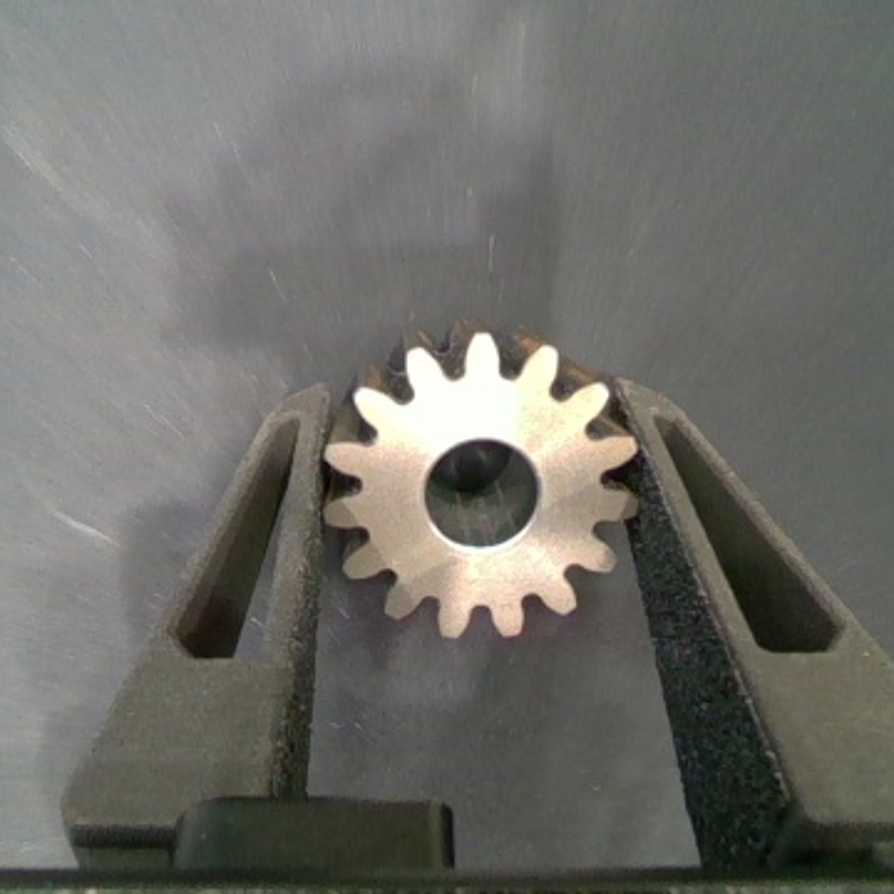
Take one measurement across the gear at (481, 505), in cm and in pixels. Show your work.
Physical size: about 3.8 cm
Opposite edges: (481, 334), (481, 604)
Apparent size = 604 - 334 = 270 px
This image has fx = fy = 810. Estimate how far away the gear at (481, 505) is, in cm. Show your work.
Distance from the camera = focal length * physical size / apparent size = 810 * 3.8 / 270 = 11.4 cm
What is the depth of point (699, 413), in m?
0.135
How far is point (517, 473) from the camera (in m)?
0.115
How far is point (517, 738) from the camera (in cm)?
15.1
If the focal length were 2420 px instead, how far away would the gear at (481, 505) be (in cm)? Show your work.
Distance from the camera = focal length * physical size / apparent size = 2420 * 3.8 / 270 = 34.1 cm
